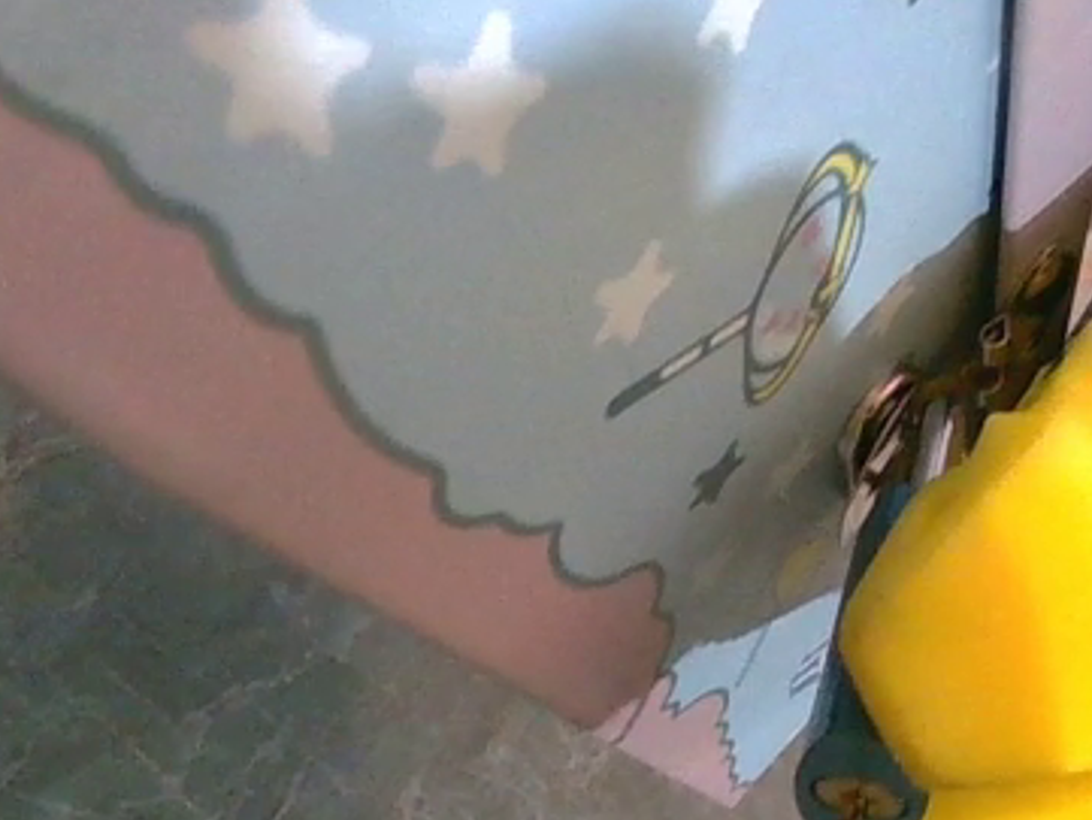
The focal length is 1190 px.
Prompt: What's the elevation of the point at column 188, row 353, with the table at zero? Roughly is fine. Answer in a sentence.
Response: The point at column 188, row 353 is 115mm above the table.

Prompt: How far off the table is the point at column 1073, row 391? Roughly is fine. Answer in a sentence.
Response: Measured up from the table, the point at column 1073, row 391 is at 140mm.

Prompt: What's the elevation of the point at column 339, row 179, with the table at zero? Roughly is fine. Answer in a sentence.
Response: Relative to the table, the height of the point at column 339, row 179 is 124mm.

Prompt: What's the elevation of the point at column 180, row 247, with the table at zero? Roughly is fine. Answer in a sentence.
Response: The point at column 180, row 247 is 119mm above the table.

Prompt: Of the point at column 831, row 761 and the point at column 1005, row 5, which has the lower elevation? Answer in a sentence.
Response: Of the point at column 831, row 761 and the point at column 1005, row 5, the point at column 831, row 761 is lower.

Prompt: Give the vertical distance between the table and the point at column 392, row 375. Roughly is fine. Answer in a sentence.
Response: Relative to the table, the height of the point at column 392, row 375 is 116mm.

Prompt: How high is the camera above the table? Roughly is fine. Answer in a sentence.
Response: The camera is 155mm above the table.

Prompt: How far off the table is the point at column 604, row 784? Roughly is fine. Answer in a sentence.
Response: Relative to the table, the height of the point at column 604, row 784 is 0mm.

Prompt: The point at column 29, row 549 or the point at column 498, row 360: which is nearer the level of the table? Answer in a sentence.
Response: Of the point at column 29, row 549 and the point at column 498, row 360, the point at column 29, row 549 is lower.

